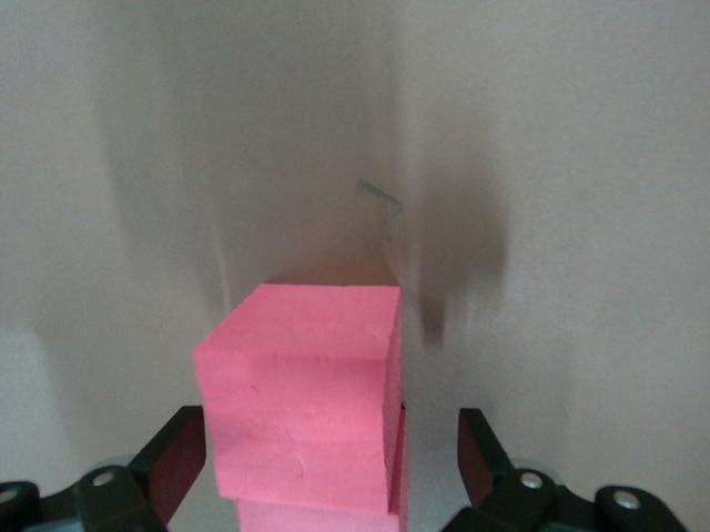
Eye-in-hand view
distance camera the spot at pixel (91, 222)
190 mm.
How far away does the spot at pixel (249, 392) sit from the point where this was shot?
130 mm.
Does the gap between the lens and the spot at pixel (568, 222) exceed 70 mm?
Yes.
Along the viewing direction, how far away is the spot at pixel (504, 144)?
154 mm.
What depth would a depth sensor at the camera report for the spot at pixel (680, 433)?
180 mm.
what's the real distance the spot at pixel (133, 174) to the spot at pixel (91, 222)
33 mm.
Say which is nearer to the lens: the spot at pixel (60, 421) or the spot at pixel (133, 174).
The spot at pixel (133, 174).
